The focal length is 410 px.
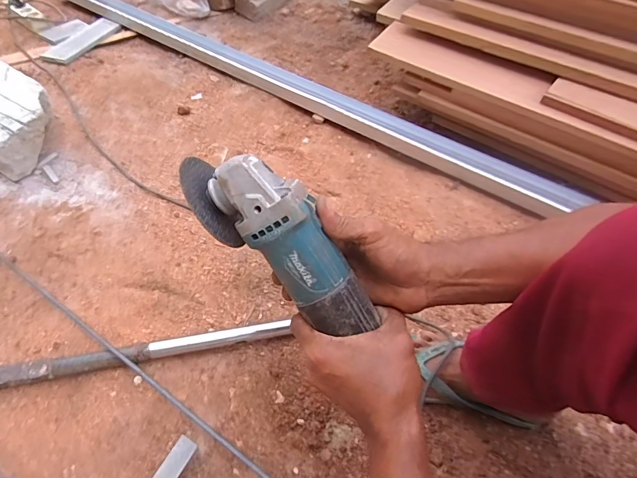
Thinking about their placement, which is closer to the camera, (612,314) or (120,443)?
(612,314)

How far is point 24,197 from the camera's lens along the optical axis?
774 mm

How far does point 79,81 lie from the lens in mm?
1034

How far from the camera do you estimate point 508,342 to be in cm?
43.6

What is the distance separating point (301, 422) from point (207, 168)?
38.4cm

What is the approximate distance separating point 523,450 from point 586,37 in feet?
2.411

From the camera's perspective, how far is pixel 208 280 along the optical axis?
729 millimetres

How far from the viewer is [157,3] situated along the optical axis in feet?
4.350

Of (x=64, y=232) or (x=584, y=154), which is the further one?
(x=584, y=154)

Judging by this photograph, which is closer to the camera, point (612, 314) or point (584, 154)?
point (612, 314)

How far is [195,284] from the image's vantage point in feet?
2.358

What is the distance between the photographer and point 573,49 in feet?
2.721

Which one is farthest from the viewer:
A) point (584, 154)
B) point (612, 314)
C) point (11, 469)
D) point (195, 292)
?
point (584, 154)

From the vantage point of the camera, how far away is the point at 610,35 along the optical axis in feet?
2.605

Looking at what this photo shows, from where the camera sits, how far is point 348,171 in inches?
36.55

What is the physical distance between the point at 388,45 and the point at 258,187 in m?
0.744

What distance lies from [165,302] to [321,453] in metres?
0.340

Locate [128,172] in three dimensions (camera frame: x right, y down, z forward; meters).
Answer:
(-0.409, -0.143, 0.852)

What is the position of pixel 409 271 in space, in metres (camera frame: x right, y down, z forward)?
(0.080, 0.029, 0.375)

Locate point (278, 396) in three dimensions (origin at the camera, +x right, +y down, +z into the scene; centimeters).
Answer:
(-6.0, 23.0, 59.7)

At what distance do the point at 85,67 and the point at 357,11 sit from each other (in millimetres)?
877

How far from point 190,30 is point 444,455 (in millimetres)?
1235

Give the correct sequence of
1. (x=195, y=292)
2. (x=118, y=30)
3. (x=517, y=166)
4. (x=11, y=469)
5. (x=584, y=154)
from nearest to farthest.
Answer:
1. (x=11, y=469)
2. (x=195, y=292)
3. (x=584, y=154)
4. (x=517, y=166)
5. (x=118, y=30)
